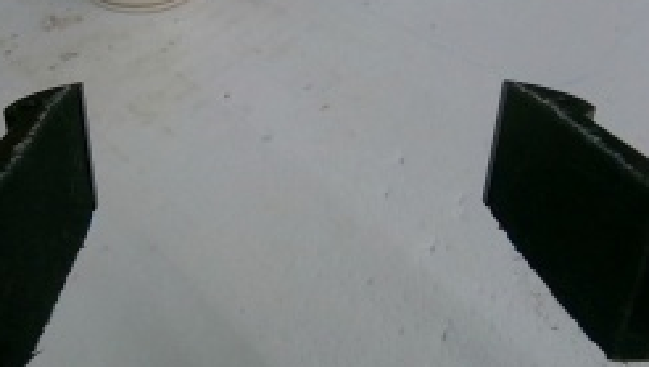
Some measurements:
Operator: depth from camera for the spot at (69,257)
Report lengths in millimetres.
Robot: 96 mm
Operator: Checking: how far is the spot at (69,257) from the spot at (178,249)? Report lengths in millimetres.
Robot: 107 mm
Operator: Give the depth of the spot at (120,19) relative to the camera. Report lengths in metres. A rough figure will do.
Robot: 0.28 m
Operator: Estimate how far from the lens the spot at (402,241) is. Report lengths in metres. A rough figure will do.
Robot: 0.22 m
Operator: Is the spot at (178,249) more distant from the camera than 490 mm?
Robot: No
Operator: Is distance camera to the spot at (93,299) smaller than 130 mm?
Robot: No
